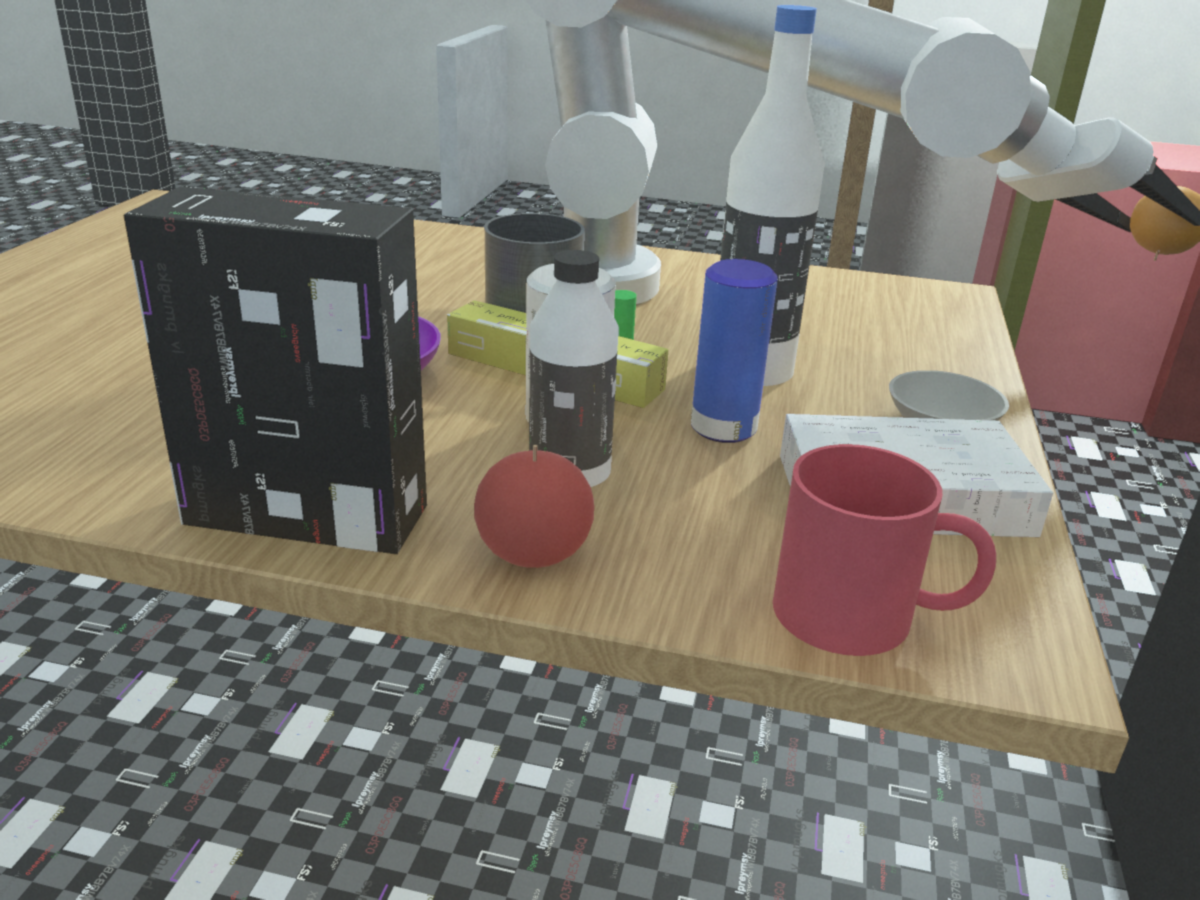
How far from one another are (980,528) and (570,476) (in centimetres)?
23.7

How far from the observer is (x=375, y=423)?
0.61m

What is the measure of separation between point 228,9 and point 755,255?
150.87 inches

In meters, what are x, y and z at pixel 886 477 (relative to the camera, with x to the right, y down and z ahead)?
(0.171, 0.016, 0.614)

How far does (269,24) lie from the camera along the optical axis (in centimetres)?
396.1

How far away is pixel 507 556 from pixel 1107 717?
1.136 ft

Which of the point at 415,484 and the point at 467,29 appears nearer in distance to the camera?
the point at 415,484

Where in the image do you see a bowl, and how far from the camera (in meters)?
(946, 396), 0.869 meters

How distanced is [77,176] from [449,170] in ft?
4.77

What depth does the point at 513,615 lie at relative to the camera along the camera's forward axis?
606 millimetres

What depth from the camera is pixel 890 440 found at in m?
0.74

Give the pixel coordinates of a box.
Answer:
(285, 363)

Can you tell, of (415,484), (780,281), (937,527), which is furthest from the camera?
(780,281)

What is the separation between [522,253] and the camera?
2.949 ft

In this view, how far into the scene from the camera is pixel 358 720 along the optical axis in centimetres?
144.8

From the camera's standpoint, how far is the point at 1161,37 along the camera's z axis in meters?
3.19

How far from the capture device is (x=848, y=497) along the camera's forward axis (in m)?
0.63

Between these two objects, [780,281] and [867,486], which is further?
[780,281]

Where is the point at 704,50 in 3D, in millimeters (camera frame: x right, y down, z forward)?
(94, -360, 925)
